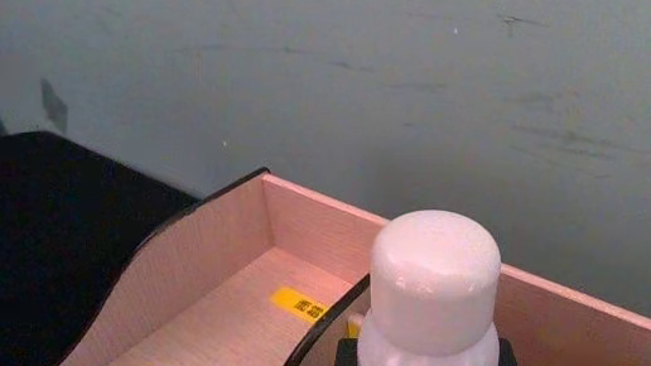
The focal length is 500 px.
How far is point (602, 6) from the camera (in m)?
0.238
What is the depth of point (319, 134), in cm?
39.1
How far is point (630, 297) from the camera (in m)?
0.308
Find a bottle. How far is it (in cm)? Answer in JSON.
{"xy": [427, 346], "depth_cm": 12.6}
